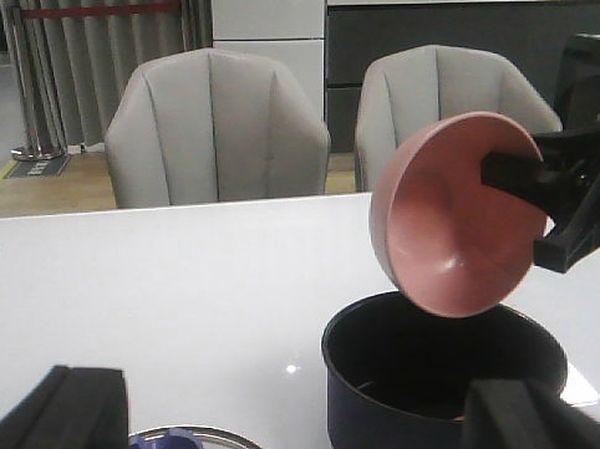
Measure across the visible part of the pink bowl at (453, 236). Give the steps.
Actual span ≈ 12.5 cm
Edges: (449, 119), (465, 315)
Span in pixels = sqrt((465 - 449)^2 + (315 - 119)^2) = 197 px
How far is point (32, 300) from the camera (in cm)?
68.6
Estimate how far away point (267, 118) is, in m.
1.381
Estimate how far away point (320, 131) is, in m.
1.332
